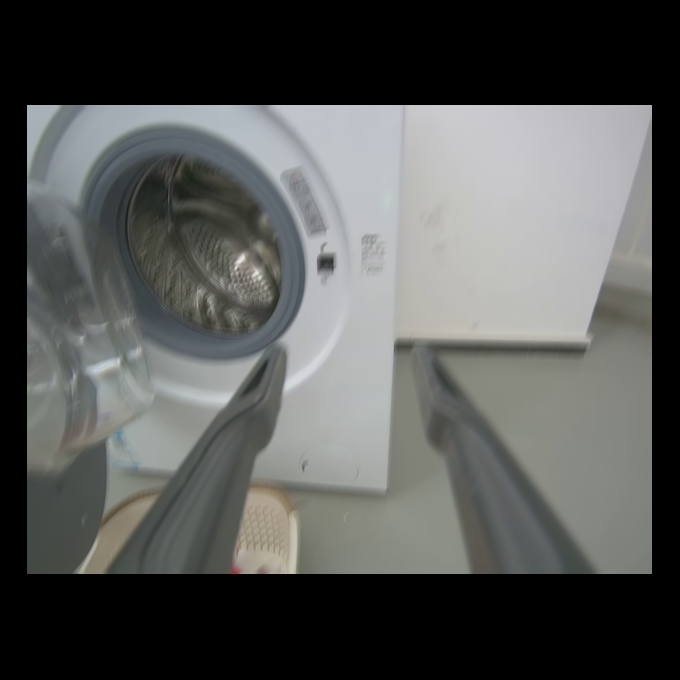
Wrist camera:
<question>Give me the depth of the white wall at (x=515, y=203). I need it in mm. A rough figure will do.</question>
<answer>879 millimetres</answer>
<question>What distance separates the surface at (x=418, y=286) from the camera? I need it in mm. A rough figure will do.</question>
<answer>1027 millimetres</answer>
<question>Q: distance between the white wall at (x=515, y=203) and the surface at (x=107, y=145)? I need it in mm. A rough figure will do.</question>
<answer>931 millimetres</answer>
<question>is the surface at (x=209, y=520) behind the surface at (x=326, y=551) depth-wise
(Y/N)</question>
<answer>N</answer>
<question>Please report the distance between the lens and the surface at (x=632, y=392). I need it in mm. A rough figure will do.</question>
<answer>886 millimetres</answer>
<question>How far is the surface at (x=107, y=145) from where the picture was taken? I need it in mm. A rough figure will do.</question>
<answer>410 millimetres</answer>
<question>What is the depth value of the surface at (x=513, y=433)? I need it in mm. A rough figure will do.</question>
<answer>785 millimetres</answer>
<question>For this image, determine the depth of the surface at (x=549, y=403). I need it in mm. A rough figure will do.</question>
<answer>872 millimetres</answer>
